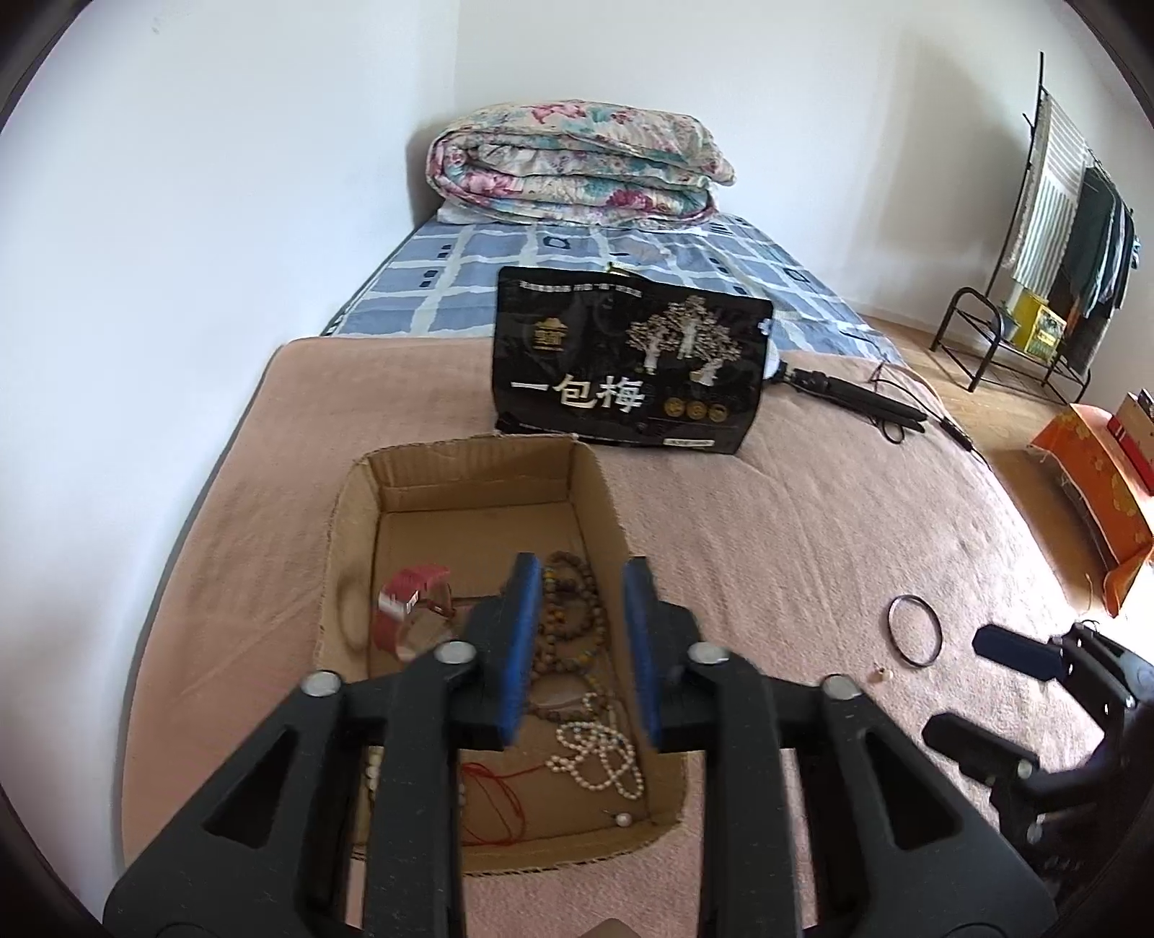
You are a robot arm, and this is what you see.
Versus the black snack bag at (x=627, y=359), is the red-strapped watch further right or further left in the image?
left
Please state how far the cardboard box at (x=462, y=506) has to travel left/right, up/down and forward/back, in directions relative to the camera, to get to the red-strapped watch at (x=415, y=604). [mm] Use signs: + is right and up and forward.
[-4, -45, -102]
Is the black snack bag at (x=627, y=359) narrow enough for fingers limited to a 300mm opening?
Yes
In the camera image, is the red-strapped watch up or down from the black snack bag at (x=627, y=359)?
down
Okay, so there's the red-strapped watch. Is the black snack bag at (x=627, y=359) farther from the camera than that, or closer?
farther
